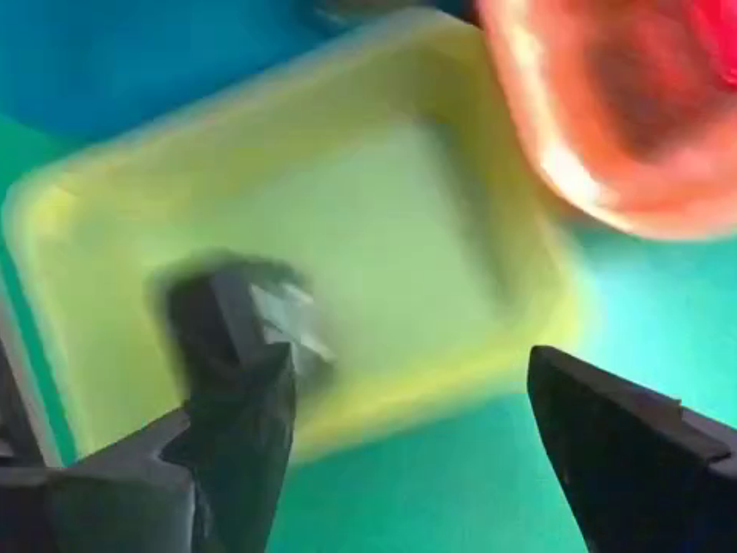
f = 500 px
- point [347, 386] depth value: 23.6 cm
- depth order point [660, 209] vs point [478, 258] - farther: Point [478, 258]
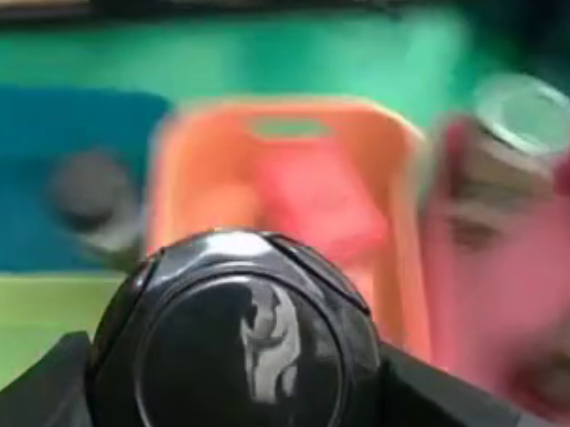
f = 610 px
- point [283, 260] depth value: 9.6 cm
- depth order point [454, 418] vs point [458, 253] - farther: Point [458, 253]
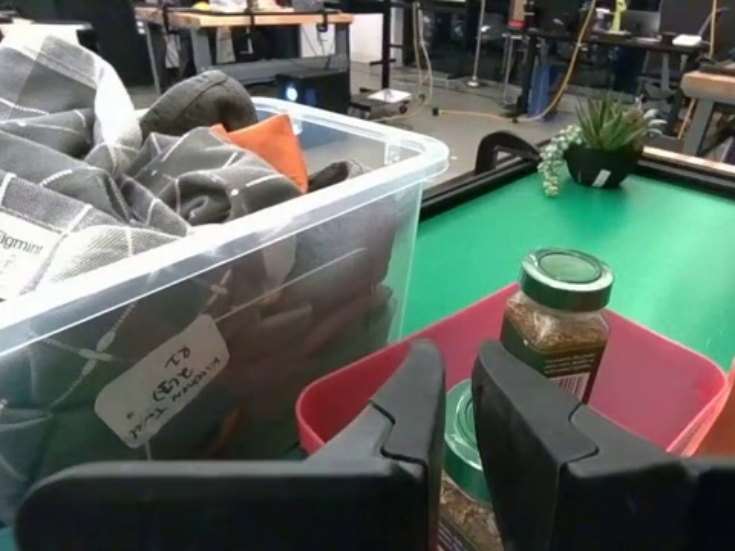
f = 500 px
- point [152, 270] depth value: 15.7 cm
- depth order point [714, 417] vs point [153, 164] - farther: Point [153, 164]
